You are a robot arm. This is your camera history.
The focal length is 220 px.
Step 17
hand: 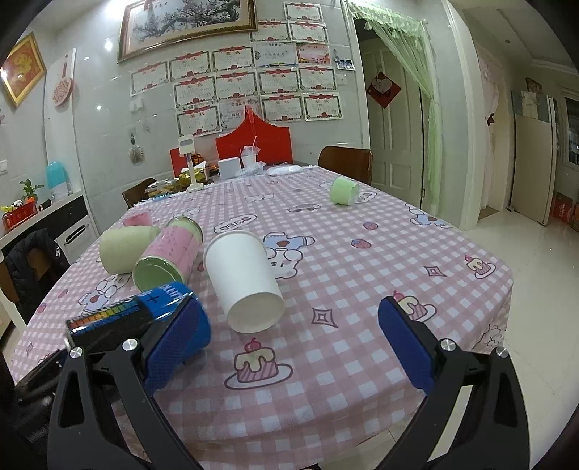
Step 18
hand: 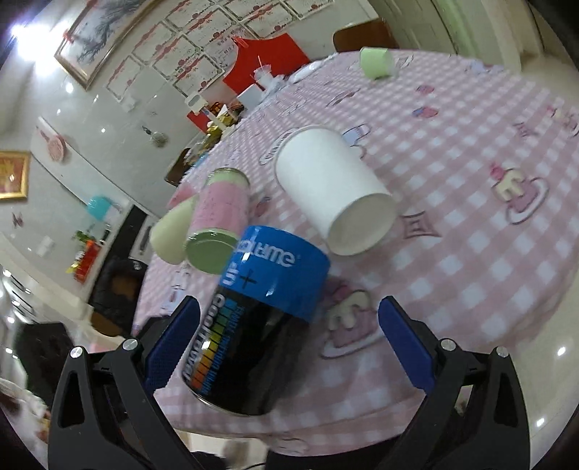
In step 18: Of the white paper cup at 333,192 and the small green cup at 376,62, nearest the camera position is the white paper cup.
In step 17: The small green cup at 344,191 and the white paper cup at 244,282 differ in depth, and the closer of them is the white paper cup.
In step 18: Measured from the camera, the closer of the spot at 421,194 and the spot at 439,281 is the spot at 439,281.
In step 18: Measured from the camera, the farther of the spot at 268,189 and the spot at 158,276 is the spot at 158,276.
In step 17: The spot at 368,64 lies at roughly 70.0 in from the camera.
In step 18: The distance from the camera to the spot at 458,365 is 2.0 in.
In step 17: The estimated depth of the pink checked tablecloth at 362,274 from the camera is 10.0 in.
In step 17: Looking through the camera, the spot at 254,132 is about 43.2 in away.
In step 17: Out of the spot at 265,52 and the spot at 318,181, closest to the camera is the spot at 318,181.
